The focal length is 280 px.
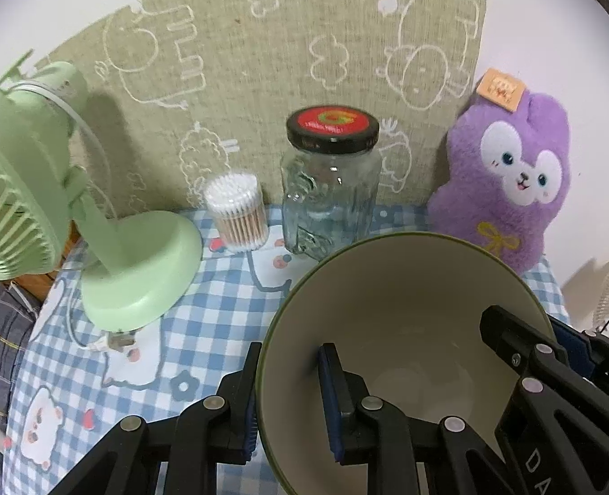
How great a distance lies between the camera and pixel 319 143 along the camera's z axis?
18.3cm

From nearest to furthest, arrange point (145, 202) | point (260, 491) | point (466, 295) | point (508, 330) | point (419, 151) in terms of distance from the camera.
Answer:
point (508, 330)
point (466, 295)
point (260, 491)
point (419, 151)
point (145, 202)

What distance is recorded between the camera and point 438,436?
0.195 feet

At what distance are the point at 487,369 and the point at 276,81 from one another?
0.276 meters

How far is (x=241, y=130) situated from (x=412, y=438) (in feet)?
0.953

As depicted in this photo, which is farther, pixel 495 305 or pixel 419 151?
pixel 419 151

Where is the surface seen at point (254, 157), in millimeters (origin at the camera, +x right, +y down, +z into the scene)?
(-54, -101, 294)

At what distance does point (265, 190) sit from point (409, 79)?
8.12 inches

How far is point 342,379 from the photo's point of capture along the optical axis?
0.088 metres

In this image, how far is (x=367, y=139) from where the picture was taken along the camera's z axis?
0.607 feet

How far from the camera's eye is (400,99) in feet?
0.765

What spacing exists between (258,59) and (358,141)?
13.1 centimetres

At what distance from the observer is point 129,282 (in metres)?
0.250

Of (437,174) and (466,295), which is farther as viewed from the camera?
(437,174)

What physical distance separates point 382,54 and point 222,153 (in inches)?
7.83

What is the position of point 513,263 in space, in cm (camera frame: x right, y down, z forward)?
(19.6, 0.8, 20.5)

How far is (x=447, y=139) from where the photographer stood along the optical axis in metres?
0.235

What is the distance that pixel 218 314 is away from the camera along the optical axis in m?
0.246

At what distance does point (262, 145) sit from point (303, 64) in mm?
101

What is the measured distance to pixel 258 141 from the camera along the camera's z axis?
0.916 ft

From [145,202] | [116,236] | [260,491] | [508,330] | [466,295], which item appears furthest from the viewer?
[145,202]

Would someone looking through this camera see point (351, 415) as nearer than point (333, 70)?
Yes

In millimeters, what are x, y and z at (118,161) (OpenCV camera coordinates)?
(-237, -120, 288)
